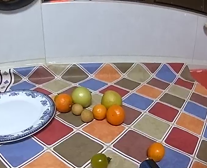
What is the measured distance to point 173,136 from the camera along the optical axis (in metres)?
0.372

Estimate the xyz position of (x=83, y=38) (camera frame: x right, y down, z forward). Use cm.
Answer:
(-6.2, -15.2, 60.4)

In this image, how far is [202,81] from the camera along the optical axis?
0.660m

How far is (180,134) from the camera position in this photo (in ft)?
1.242

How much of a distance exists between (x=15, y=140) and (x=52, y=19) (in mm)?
400

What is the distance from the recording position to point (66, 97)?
0.417 m

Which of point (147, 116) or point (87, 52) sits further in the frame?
point (87, 52)

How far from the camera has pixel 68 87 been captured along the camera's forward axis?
0.546 metres

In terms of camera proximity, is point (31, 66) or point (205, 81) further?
point (205, 81)

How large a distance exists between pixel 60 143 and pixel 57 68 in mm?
319

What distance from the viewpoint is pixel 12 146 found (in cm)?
30.4

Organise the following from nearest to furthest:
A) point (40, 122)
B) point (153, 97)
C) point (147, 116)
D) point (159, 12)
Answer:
point (40, 122) → point (147, 116) → point (153, 97) → point (159, 12)

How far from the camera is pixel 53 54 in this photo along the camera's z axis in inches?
23.71

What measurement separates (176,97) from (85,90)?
28.0 centimetres

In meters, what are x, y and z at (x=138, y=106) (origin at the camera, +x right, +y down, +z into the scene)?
(0.090, 0.057, 0.470)

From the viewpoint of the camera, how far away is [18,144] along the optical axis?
0.311 m

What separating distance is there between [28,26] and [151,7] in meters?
0.425
